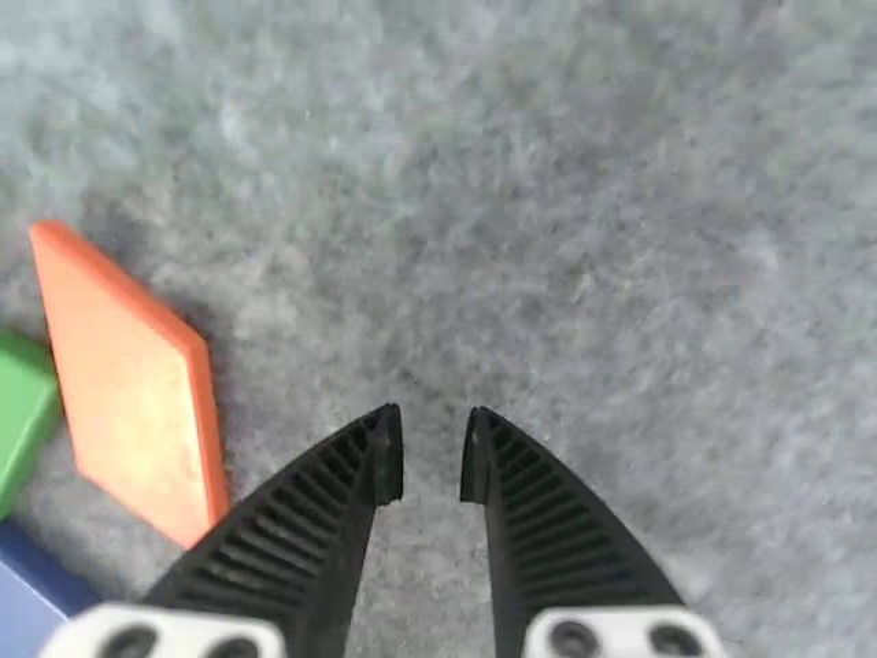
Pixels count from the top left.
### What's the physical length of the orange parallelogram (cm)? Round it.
5 cm

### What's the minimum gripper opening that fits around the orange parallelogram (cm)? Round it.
3 cm

